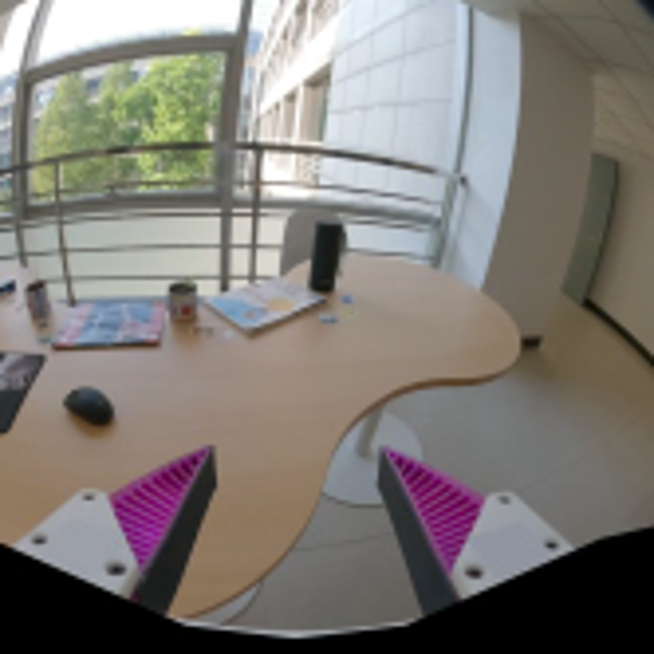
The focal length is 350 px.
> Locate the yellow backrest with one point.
No yellow backrest in this image
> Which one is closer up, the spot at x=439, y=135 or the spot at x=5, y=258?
The spot at x=5, y=258
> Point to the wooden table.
x=269, y=392
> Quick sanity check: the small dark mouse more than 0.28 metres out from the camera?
Yep
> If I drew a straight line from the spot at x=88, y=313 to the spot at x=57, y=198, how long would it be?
~1.52 metres
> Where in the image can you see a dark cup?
x=328, y=258
